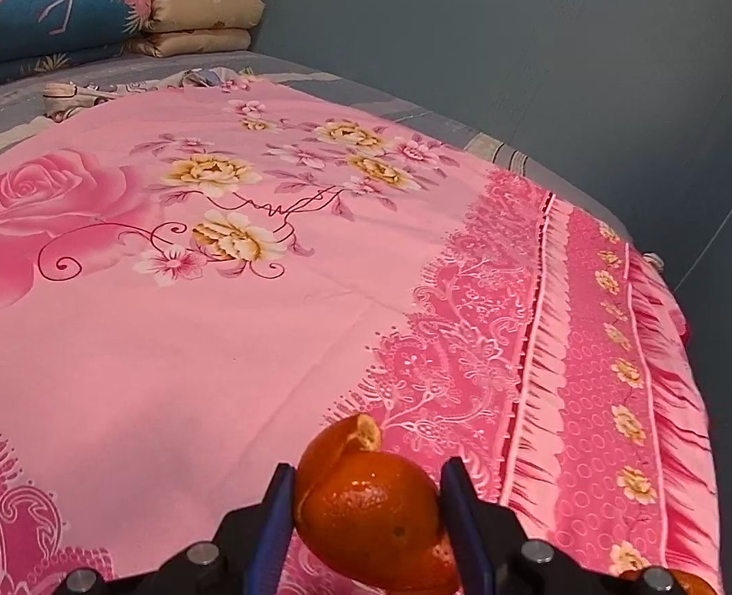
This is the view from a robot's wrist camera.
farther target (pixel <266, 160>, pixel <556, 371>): pixel <266, 160>
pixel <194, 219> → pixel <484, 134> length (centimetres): 131.5
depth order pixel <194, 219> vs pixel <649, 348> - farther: pixel <649, 348>
